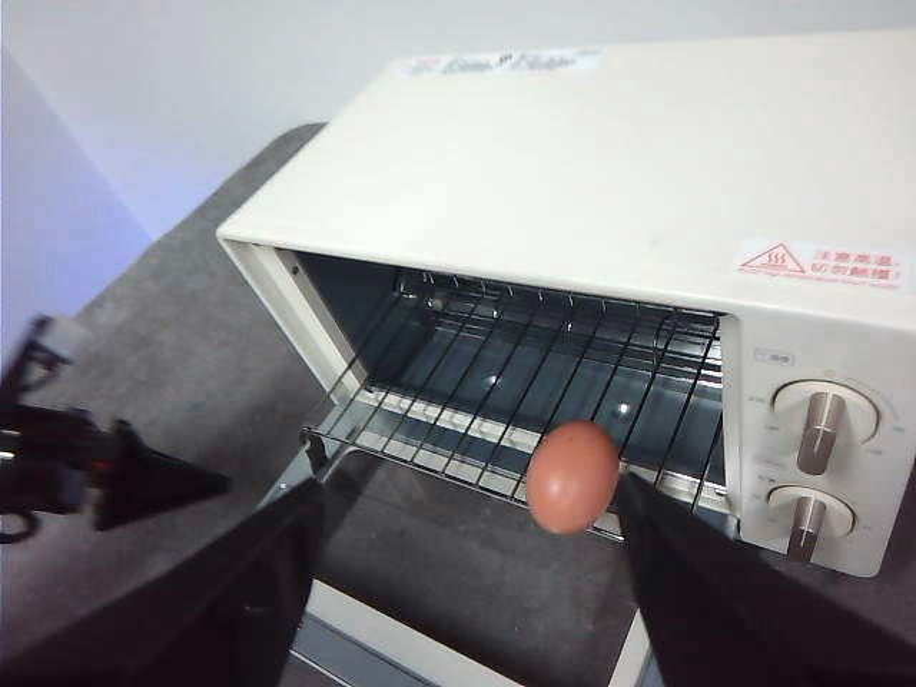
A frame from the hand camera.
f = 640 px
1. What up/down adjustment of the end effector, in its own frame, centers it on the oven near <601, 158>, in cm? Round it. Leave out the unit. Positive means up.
4
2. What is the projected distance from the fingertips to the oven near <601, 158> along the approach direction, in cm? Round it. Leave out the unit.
23
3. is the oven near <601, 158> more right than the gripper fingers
yes
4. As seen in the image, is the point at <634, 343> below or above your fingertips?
above
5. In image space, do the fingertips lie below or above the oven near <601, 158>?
below
